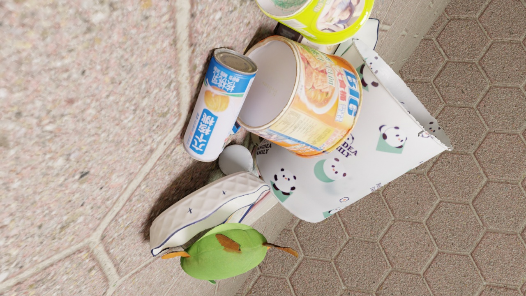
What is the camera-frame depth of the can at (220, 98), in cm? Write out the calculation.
Opposite edges: (238, 52), (197, 159)
Actual span across the line of sight ≈ 14.0 cm
Span in the image = √((238 - 197)² + (159 - 52)²) = 115 px
Focal length ≈ 380 px
Depth = focal length · actual span / span in the image = 380 · 14.0 / 115 = 46.3 cm
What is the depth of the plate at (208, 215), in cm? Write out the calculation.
Opposite edges: (149, 236), (268, 185)
Actual span across the line of sight ≈ 20.4 cm
Span in the image = √((268 - 149)² + (236 - 185)²) = 129 px
Depth = focal length · actual span / span in the image = 380 · 20.4 / 129 = 60.1 cm
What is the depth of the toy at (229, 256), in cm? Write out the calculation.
Opposite edges: (162, 257), (297, 254)
Actual span across the line of sight ≈ 23.7 cm
Span in the image = √((297 - 162)² + (257 - 254)²) = 135 px
Depth = focal length · actual span / span in the image = 380 · 23.7 / 135 = 66.7 cm
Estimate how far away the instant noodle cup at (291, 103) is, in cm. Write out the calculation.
Opposite edges: (245, 54), (362, 96)
Actual span across the line of sight ≈ 16.3 cm
Span in the image = √((362 - 245)² + (96 - 54)²) = 124 px
Depth = focal length · actual span / span in the image = 380 · 16.3 / 124 = 50.0 cm
